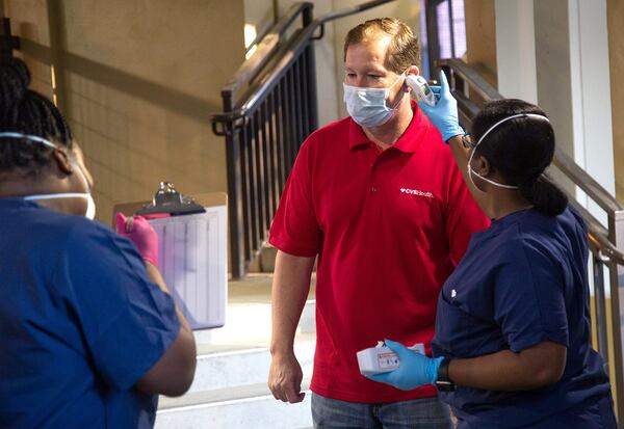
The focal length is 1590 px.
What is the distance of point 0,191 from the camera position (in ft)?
8.02

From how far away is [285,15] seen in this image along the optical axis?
9456 mm

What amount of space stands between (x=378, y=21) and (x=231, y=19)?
20.1 feet

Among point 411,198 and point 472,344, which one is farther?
point 411,198

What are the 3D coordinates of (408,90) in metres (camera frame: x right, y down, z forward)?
(0.23, -0.30, 3.82)

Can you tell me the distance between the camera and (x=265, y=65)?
30.8 ft

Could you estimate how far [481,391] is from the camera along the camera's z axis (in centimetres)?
309

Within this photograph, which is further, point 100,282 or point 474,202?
point 474,202

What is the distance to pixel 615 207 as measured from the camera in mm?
5378

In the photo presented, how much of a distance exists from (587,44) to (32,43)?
4.59 metres

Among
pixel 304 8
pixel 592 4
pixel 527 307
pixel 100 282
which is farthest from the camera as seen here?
pixel 304 8

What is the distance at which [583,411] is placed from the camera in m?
3.04

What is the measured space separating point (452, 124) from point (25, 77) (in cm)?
137

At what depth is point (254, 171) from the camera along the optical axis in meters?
8.81

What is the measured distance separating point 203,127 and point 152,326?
25.2 ft

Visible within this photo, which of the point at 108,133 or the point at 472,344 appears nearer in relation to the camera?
the point at 472,344

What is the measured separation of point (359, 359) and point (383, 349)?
2.3 inches

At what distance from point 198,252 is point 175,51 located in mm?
6879

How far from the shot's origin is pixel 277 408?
6.23 metres

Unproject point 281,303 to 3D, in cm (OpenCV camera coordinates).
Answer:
(-8, 22, 389)

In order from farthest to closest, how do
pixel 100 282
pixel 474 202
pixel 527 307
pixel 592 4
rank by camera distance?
pixel 592 4 → pixel 474 202 → pixel 527 307 → pixel 100 282

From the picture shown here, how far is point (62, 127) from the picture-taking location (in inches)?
99.4

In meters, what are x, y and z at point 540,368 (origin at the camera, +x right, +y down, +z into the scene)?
(0.42, 0.28, 2.91)
